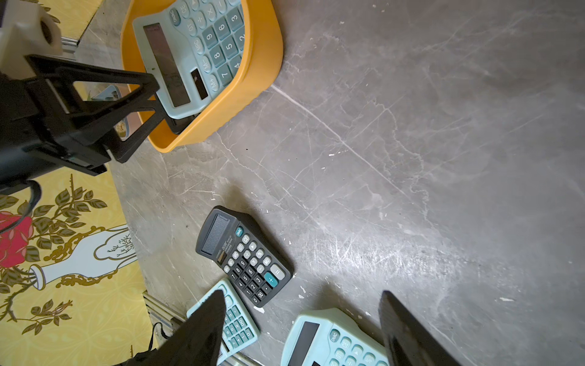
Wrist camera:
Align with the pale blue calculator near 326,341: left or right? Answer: Right.
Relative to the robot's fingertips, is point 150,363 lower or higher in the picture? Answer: Lower.
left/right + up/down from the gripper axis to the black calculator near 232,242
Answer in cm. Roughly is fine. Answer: 10 cm to the left and 13 cm down.
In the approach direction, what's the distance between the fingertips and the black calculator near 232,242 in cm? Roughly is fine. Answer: 19 cm.
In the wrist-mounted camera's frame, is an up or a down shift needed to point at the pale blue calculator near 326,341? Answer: Down.
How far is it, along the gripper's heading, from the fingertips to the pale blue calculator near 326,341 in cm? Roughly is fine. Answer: 8 cm.
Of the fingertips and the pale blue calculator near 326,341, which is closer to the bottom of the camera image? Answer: The pale blue calculator near 326,341.
